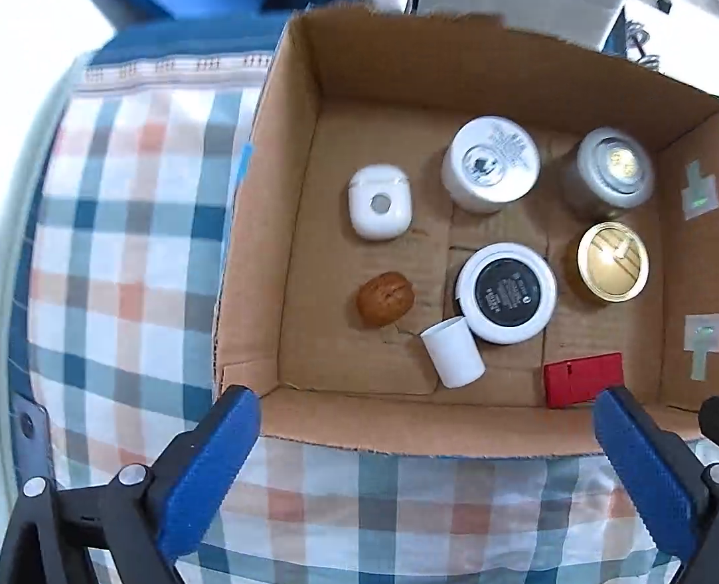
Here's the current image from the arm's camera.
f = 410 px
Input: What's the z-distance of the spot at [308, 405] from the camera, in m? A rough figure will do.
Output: About 0.25 m
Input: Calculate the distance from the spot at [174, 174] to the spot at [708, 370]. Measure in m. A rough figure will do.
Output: About 0.47 m
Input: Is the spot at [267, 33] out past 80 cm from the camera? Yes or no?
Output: No
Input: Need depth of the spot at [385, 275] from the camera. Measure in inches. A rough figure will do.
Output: About 11 in
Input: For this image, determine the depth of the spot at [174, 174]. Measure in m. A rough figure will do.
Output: About 0.33 m
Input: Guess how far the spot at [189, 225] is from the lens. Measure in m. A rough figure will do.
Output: About 0.32 m
